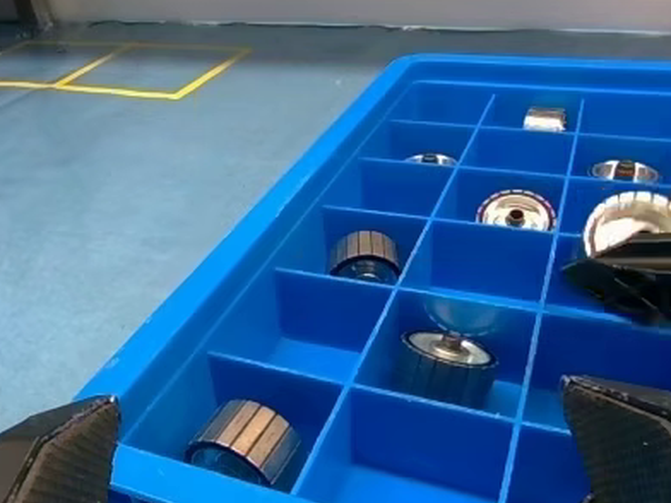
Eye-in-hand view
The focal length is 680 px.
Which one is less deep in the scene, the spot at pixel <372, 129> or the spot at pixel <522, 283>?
It looks like the spot at pixel <522, 283> is nearer.
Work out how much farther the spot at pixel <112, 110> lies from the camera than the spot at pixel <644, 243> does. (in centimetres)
by 39.0 cm
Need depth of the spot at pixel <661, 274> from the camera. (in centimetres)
Depth: 22.0 cm.
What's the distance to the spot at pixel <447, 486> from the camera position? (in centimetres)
22.0 cm or so.
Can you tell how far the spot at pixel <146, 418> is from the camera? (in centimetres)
Estimated at 19.3 cm.
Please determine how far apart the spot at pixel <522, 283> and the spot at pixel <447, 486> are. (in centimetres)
Estimated: 11.7 cm.
